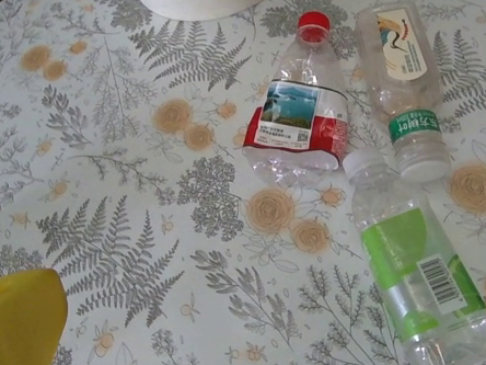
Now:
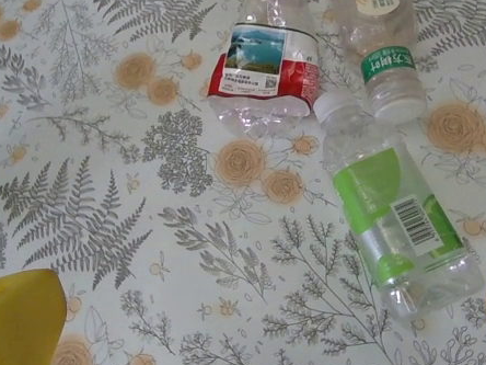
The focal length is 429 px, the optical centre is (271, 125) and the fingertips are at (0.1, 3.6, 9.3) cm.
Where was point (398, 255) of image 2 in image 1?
[423, 312]
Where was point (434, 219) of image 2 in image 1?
[458, 279]
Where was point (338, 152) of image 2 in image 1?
[367, 209]
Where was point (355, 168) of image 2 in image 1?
[383, 225]
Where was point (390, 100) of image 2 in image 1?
[416, 161]
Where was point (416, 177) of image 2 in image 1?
[441, 236]
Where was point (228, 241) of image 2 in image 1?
[256, 287]
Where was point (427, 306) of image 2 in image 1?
out of view
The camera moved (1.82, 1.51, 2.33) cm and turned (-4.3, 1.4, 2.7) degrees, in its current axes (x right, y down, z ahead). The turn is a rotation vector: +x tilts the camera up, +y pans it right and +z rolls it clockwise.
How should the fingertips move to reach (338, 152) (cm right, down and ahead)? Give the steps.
Same point in image 1: (367, 209)
Lens distortion: small
Without the rotation = (367, 209) rotated by (4.3, -1.4, -2.7) degrees = (358, 171)
Shift in x = 358 - 338 = 20 px
Pixels from centre = 358 - 271 = 87 px
Depth = (focal length * move right - pixels from centre * move ahead) / shift = (429 * 1.82 - 87 * 2.33) / 20 = (780.78 - 202.71) / 20 = 578.07 / 20 = 28.9 cm
Right of the camera = (x - centre x) * depth / focal length = (338 - 271) * 28.9 / 429 = 4.5 cm
Down from the camera = (y - centre y) * depth / focal length = (152 - 125) * 28.9 / 429 = 1.8 cm
Offset = (right, down, depth) - fingertips = (4.5, 1.8, 28.9) - (0.1, 3.6, 9.3) = (4.4, -1.8, 19.6) cm
Would the fingertips close on that exact spot? no
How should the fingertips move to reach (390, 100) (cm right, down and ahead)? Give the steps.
Same point in image 1: (416, 161)
Lens distortion: small
Without the rotation = (416, 161) rotated by (4.3, -1.4, -2.7) degrees = (405, 122)
Shift in y = 122 - 100 = 22 px
Pixels from centre = 122 - 125 = -3 px
Depth = (focal length * move down - pixels from centre * move ahead) / shift = (429 * 1.51 - (-3) * 2.33) / 22 = (647.79 - (-6.99)) / 22 = 654.78 / 22 = 29.8 cm
Right of the camera = (x - centre x) * depth / focal length = (390 - 271) * 29.8 / 429 = 8.3 cm
Down from the camera = (y - centre y) * depth / focal length = (100 - 125) * 29.8 / 429 = -1.7 cm
Offset = (right, down, depth) - fingertips = (8.3, -1.7, 29.8) - (0.1, 3.6, 9.3) = (8.2, -5.3, 20.5) cm
Would the fingertips close on that exact spot? no
